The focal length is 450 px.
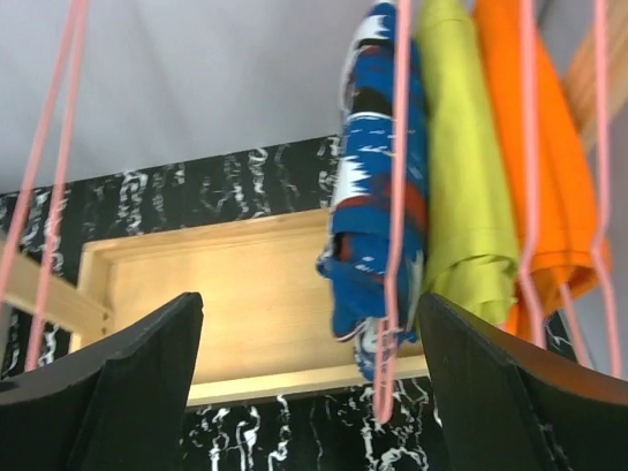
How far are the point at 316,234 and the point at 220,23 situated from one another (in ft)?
1.00

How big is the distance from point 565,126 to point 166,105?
53.4 centimetres

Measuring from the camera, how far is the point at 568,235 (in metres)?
0.26

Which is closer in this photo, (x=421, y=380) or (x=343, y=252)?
(x=343, y=252)

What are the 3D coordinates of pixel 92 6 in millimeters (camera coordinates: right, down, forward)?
(-248, -257, 505)

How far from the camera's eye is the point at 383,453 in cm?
53.6

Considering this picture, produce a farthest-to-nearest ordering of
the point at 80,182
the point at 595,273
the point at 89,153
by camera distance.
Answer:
1. the point at 80,182
2. the point at 89,153
3. the point at 595,273

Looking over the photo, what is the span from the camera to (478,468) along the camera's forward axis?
95mm

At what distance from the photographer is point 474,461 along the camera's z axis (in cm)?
9.8

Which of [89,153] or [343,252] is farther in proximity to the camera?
[89,153]

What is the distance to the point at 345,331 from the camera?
0.966 feet

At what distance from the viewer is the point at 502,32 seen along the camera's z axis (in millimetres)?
321

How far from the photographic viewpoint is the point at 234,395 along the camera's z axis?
1.817ft

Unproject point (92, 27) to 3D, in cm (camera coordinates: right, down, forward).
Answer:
(-25.8, -24.3, 52.6)

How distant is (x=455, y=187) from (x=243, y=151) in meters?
0.54

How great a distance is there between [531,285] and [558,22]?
0.42 metres

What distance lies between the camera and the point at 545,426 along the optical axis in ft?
0.22

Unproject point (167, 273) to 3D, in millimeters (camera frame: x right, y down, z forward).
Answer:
(-217, 57, 667)

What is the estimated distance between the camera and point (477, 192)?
26.6cm

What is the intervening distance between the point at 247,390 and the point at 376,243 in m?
0.34

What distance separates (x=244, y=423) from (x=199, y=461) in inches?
2.75

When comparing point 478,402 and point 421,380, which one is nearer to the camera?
point 478,402

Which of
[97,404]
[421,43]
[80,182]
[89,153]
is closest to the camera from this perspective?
[97,404]
